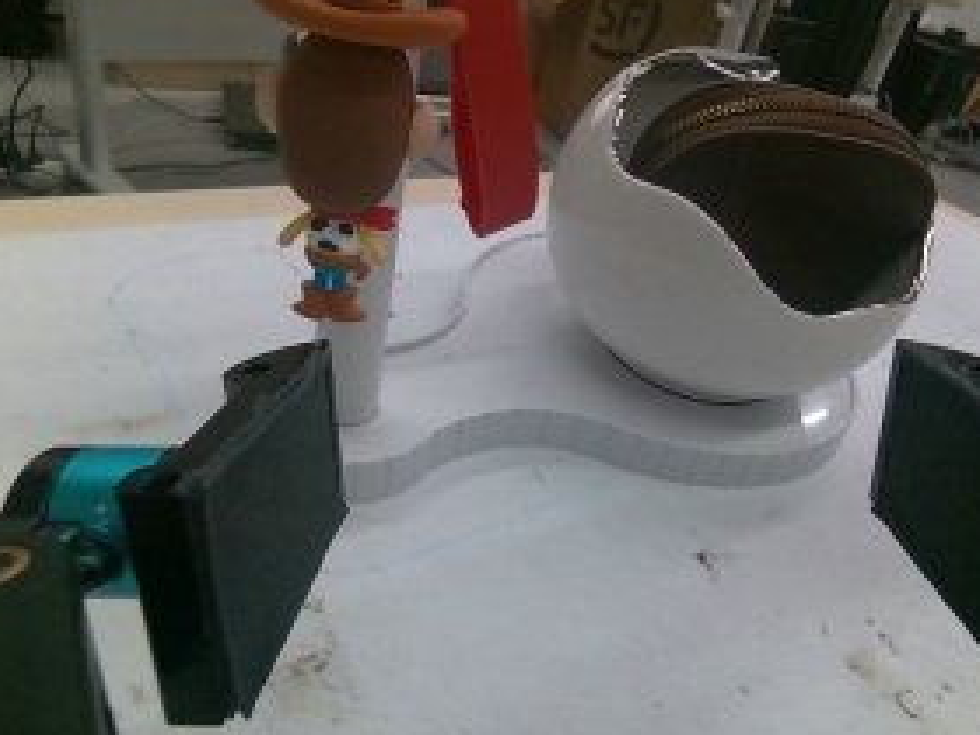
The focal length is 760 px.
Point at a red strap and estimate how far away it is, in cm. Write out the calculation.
Pixel: (488, 96)
Endpoints: (453, 100), (533, 92)
Apparent size = sqrt((533 - 453)^2 + (100 - 92)^2) = 80 px
Physical size: about 2.0 cm
Distance = focal length * physical size / apparent size = 760 * 2.0 / 80 = 19.0 cm
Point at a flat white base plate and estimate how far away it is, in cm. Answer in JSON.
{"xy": [624, 449], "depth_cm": 25.8}
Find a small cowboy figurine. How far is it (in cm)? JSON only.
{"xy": [341, 127], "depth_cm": 14.5}
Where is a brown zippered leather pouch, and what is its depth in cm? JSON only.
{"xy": [782, 180], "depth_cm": 23.8}
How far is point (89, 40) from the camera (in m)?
1.433
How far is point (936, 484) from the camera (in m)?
0.093
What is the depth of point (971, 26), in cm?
375.9
